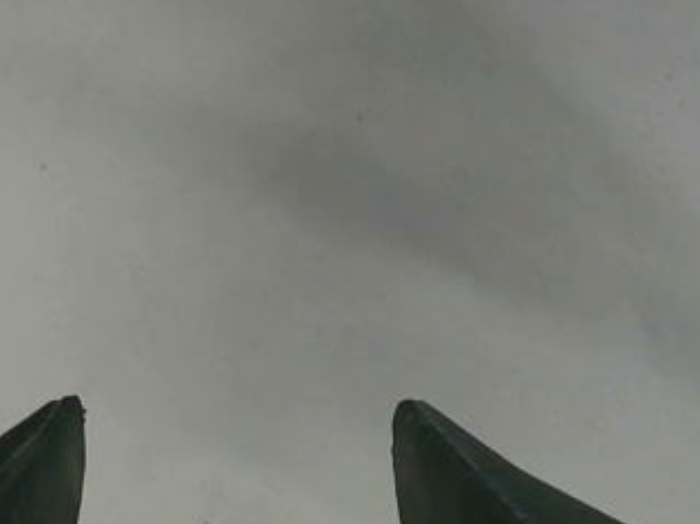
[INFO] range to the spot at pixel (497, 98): 0.20 m
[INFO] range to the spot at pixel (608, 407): 0.22 m
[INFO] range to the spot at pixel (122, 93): 0.22 m
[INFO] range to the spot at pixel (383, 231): 0.22 m
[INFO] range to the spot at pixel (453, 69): 0.20 m
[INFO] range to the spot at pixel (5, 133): 0.23 m
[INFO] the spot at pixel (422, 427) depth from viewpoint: 0.13 m
